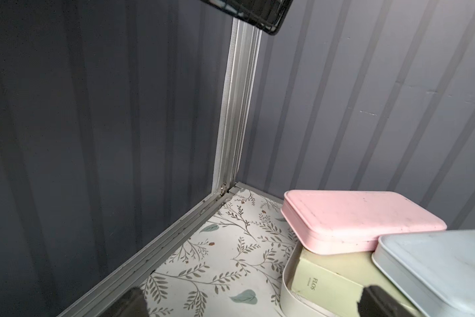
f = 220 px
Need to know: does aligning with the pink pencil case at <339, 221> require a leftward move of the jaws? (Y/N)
N.

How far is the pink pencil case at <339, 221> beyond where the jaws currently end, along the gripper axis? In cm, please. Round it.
12

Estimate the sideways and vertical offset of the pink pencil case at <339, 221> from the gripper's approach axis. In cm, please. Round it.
9 to the right, 6 down

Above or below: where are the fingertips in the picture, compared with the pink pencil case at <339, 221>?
Below.

